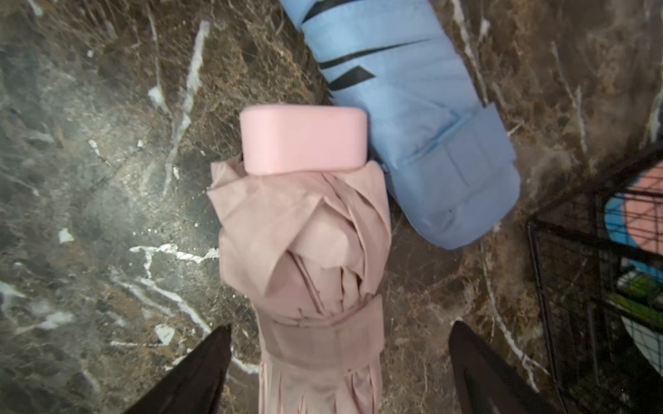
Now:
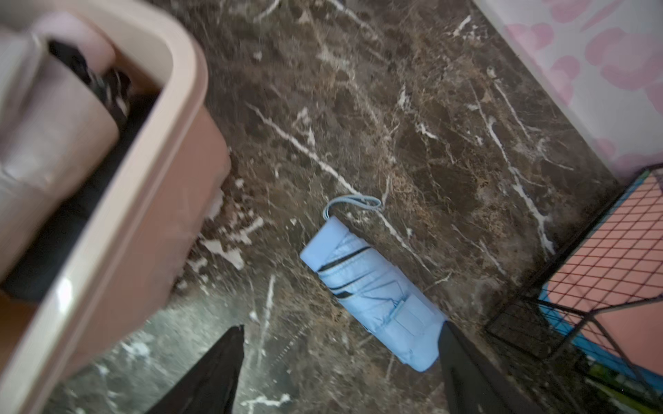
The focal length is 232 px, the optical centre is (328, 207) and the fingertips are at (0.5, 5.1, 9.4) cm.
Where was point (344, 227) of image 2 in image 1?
out of view
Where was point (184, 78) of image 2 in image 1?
out of view
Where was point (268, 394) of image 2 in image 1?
[180, 242]
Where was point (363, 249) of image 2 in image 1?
out of view
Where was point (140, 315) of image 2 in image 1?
out of view
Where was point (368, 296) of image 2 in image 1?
[406, 87]
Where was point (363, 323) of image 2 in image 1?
[377, 145]
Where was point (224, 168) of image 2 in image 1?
out of view
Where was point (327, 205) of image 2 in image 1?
out of view
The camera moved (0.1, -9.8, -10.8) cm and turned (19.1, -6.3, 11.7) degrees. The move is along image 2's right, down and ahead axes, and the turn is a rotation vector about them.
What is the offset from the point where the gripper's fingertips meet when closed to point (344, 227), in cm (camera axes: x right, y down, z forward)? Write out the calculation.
Same point in image 1: out of view, so can't triangulate
Depth by eye ≈ 23.7 cm
Right of the camera ≈ 1.6 cm
Down from the camera ≈ 1.8 cm
Offset = (right, down, depth) − fingertips = (1.6, 1.8, 23.7) − (0.5, 5.1, 9.4) = (1.1, -3.3, 14.3) cm
If I closed now, would that point be between the fingertips? no
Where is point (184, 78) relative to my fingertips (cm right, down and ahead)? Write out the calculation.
Same point in image 1: out of view, so can't triangulate
Depth by eye ≈ 12.9 cm
Right of the camera ≈ -8.0 cm
Down from the camera ≈ -6.7 cm
Offset = (right, down, depth) − fingertips = (-8.0, -6.7, 12.9) − (0.5, 5.1, 9.4) = (-8.5, -11.8, 3.5) cm
If I closed now, would that point be between the fingertips? no
